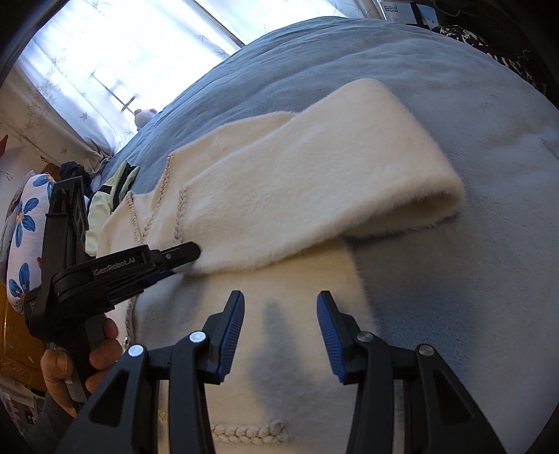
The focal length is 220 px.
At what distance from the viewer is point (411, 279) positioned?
0.372ft

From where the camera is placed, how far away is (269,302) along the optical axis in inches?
5.70

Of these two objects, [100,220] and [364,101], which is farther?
[100,220]

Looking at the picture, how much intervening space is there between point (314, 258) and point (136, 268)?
12.7 centimetres

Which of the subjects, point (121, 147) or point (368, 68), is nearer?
point (368, 68)

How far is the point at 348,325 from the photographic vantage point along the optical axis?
0.084m

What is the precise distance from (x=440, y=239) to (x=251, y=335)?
0.473ft

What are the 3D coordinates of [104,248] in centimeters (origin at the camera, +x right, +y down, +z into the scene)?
(-40.4, 1.8, 37.1)

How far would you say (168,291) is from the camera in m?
0.201

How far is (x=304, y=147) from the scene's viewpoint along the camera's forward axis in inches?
6.78

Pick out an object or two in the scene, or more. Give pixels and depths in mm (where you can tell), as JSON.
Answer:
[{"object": "folded sleeve", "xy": [314, 168], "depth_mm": 157}, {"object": "floral pillow", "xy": [24, 224]}, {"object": "small plush toy", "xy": [143, 115], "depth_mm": 923}]

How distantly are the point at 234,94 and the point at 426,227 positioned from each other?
47.0 cm

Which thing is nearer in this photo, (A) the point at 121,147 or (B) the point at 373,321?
(B) the point at 373,321

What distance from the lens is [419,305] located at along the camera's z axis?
0.342 feet

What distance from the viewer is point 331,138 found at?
15.7 cm

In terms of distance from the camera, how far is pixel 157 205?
31.3cm

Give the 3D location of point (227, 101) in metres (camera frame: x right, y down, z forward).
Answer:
(-0.118, -0.312, 0.396)

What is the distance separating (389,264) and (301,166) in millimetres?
101
